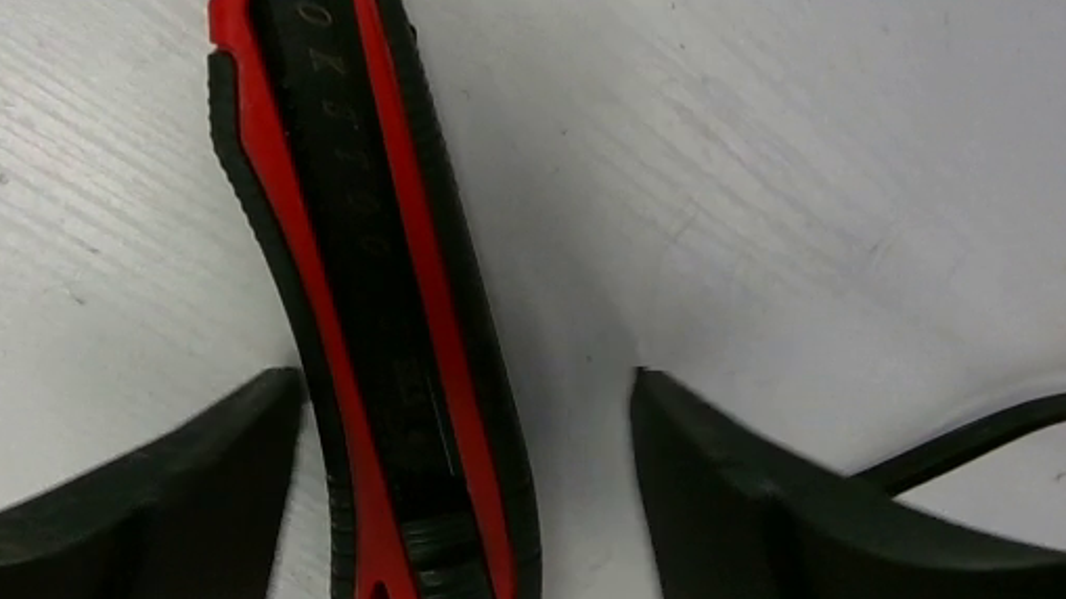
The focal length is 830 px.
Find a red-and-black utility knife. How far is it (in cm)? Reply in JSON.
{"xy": [384, 294], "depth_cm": 12.7}
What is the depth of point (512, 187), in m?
0.138
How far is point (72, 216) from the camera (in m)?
0.136
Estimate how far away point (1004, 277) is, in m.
0.150
